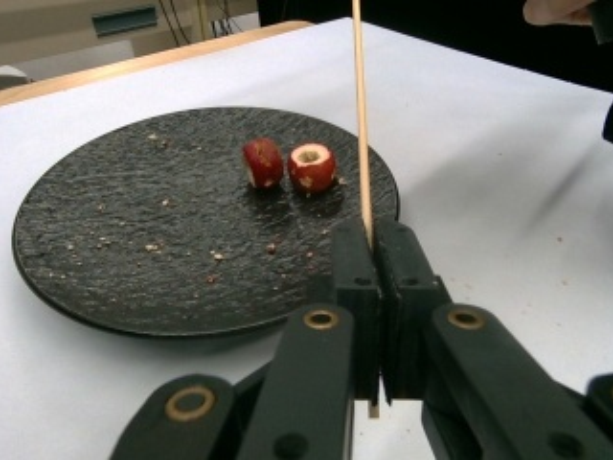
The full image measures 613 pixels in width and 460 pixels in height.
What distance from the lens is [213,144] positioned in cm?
29.9

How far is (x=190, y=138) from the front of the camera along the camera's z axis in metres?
0.300

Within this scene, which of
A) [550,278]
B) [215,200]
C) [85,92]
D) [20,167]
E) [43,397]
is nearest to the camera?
[43,397]

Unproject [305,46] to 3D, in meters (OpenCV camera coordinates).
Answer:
(-0.001, -0.221, 0.501)

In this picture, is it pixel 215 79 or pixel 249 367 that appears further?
pixel 215 79

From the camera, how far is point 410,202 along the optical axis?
10.76 inches

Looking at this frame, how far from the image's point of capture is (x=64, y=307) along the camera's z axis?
0.177 metres

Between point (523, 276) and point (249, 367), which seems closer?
point (249, 367)

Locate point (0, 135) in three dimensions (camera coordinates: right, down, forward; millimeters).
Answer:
(-235, -73, 329)

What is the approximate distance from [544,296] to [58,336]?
239 mm

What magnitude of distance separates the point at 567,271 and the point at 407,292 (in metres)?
0.197

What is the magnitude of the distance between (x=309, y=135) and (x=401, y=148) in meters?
0.078

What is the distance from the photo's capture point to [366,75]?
0.438 m

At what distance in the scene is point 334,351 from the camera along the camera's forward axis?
6.3 cm

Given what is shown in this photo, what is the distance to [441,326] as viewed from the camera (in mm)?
67

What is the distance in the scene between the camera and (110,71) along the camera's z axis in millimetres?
471

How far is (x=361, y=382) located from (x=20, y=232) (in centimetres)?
20.4

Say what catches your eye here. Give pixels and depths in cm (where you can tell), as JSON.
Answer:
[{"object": "plate", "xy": [138, 230], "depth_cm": 23.2}, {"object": "skewer", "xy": [361, 115]}]
